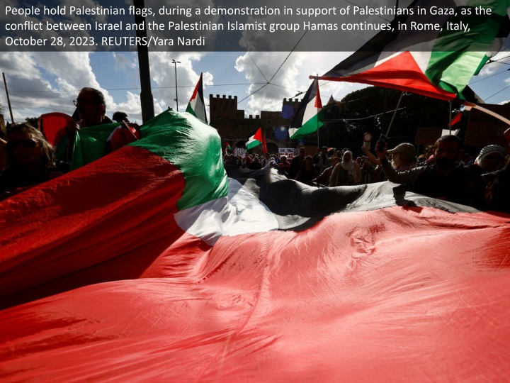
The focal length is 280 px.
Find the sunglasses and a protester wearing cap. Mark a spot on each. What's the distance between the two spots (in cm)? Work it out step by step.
Sunglasses: at (22, 142), depth ≈ 155.3 cm
Protester wearing cap: at (440, 176), depth ≈ 194.3 cm
Difference across the image ≈ 259.3 cm
Depth difference = 194.3 - 155.3 = 39.0 cm
Distance = √(difference across the image² + depth difference²) = √(259.3² + 39.0²) = 262.2 cm
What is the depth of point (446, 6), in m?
2.319
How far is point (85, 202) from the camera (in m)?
1.452
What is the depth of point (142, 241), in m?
1.612
